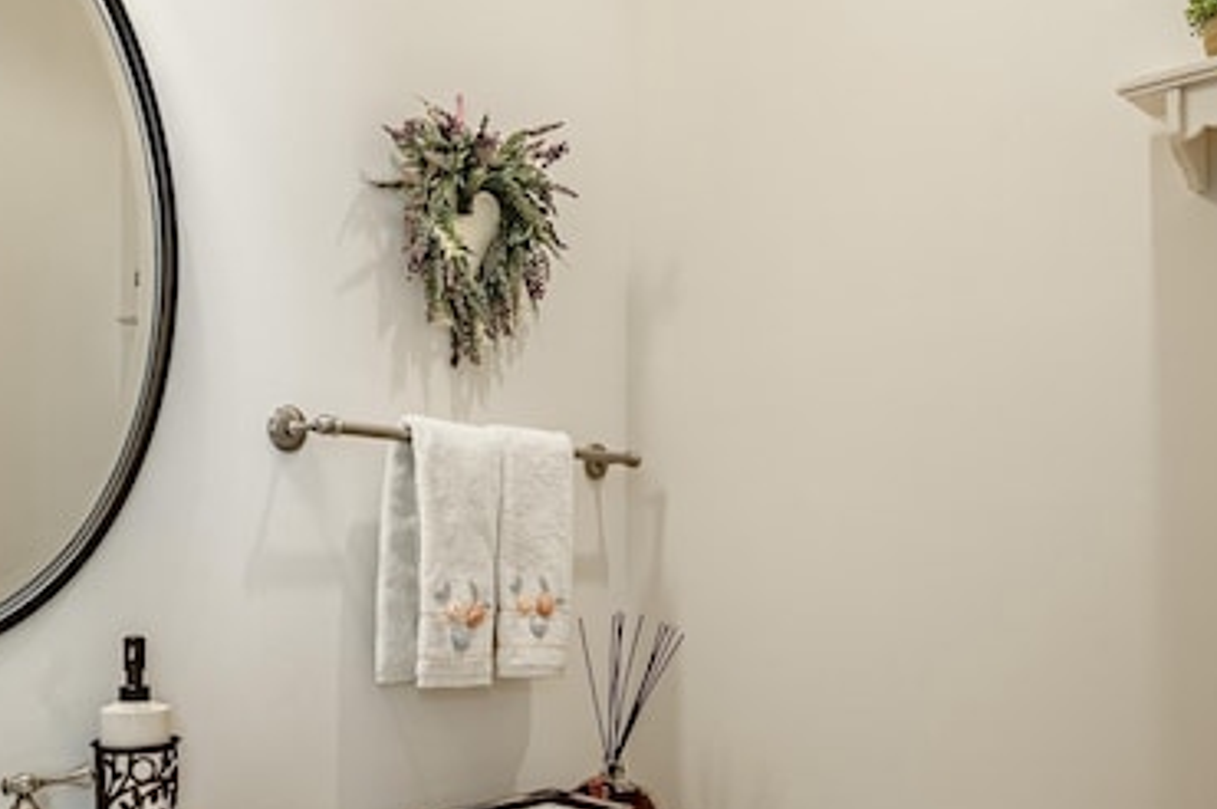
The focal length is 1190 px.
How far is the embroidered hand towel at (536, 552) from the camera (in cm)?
155.2
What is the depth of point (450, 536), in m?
1.461
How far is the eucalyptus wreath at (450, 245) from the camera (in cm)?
158.1
